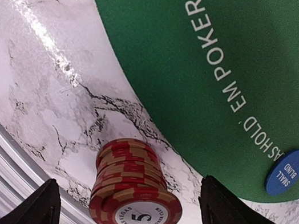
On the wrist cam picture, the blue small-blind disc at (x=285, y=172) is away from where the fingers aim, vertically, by 2.7 centimetres down.
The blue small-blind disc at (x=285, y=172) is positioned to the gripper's right.
